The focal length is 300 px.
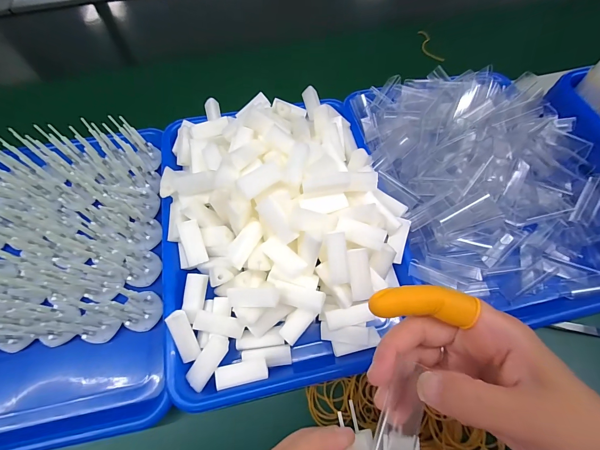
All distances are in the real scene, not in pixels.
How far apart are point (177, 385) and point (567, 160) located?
48.8 centimetres

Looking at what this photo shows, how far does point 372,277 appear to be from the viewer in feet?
0.886

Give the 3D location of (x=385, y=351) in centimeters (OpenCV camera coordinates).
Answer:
(5.0, 7.4, 17.3)

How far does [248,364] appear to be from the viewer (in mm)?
271

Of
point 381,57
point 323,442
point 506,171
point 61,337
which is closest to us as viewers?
point 323,442

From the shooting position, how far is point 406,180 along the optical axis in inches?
13.48

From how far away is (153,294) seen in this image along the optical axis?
11.91 inches

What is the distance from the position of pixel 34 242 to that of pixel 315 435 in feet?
1.114

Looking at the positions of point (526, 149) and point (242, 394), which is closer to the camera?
point (242, 394)

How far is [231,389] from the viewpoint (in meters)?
0.263

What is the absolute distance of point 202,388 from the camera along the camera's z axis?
262mm

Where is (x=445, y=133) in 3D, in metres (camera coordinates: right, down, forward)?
(0.167, -0.105, 0.341)

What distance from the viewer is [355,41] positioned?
182.9 centimetres

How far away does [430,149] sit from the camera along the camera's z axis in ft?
1.130

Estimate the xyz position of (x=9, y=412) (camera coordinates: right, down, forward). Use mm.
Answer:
(-265, 171, 271)

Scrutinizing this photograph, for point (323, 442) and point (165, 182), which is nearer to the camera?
point (323, 442)

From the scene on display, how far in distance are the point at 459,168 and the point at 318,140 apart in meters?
0.165

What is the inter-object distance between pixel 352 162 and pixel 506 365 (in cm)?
22.9

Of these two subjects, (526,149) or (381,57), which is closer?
(526,149)

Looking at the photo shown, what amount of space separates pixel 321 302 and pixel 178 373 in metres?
0.141

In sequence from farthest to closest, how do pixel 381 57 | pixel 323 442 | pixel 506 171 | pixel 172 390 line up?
1. pixel 381 57
2. pixel 506 171
3. pixel 172 390
4. pixel 323 442

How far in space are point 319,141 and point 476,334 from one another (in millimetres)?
253

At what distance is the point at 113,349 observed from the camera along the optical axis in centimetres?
29.2
